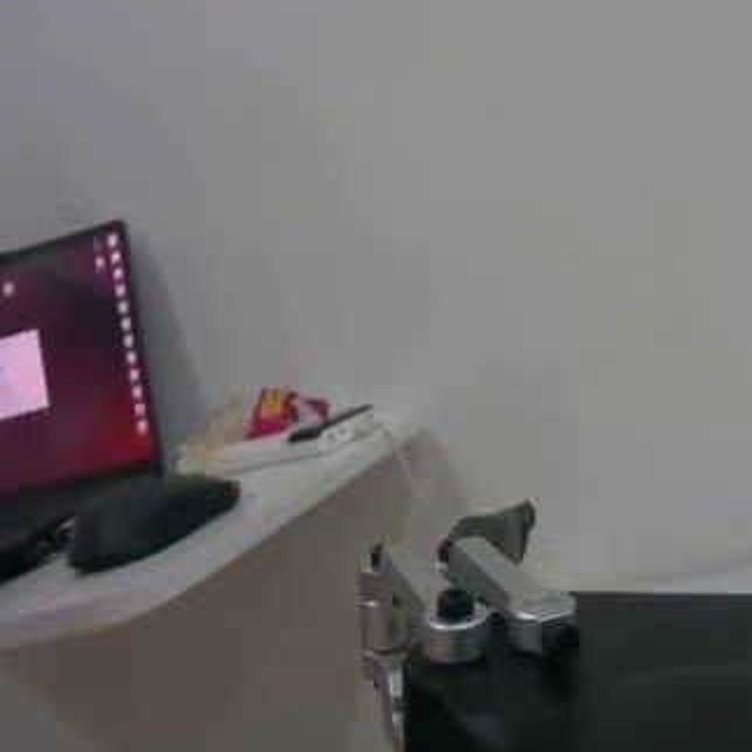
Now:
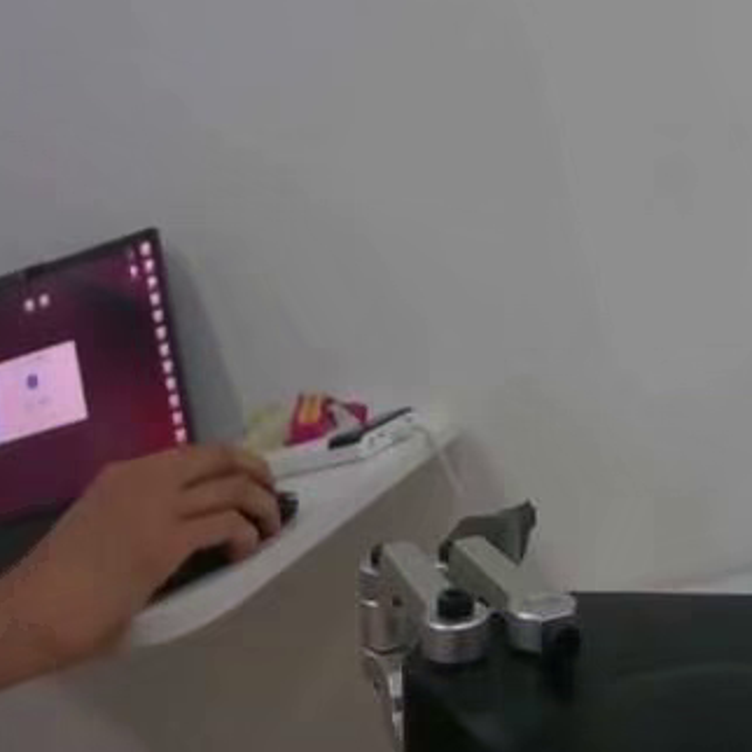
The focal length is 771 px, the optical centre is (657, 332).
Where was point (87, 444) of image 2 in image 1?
[48, 434]
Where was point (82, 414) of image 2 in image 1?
[43, 403]
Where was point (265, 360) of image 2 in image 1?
[229, 354]
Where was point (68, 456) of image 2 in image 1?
[29, 445]
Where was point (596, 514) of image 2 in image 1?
[553, 515]
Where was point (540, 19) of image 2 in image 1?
[509, 28]
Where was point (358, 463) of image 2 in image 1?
[316, 458]
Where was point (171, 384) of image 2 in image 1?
[135, 375]
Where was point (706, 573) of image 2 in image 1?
[659, 575]
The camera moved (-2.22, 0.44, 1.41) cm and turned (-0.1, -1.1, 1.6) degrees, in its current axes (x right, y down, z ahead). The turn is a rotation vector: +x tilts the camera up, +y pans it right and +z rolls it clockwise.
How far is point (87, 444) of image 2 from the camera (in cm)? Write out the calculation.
Match in image 1: (48, 434)
Lens distortion: too large to triangulate
Estimated depth ≈ 70.6 cm
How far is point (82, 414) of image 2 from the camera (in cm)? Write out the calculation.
Match in image 1: (43, 403)
Lens distortion: too large to triangulate
Estimated depth ≈ 70.6 cm
